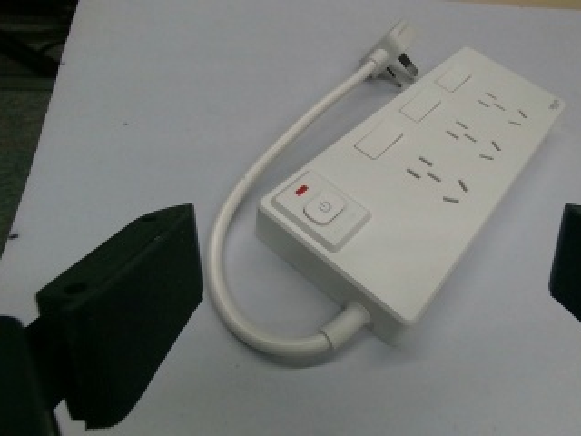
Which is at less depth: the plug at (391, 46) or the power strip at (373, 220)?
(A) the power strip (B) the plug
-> (A)
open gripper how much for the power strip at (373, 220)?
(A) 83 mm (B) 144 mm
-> (A)
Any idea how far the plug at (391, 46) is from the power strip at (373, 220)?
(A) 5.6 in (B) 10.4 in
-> (A)
